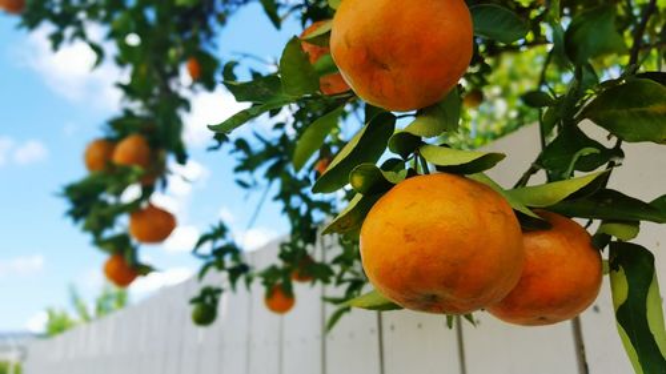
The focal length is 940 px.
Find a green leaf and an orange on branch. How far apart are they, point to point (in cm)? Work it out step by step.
Green leaf: pixel (552, 190), depth ≈ 44.6 cm
Orange on branch: pixel (442, 245), depth ≈ 39.2 cm
Difference in the image plane ≈ 6.3 cm
Depth difference = 44.6 − 39.2 = 5.4 cm
Total distance = √(difference in the image plane² + depth difference²) = √(6.3² + 5.4²) = 8.3 cm
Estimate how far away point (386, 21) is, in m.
0.424
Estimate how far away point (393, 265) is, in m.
0.399
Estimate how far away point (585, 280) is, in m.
0.445
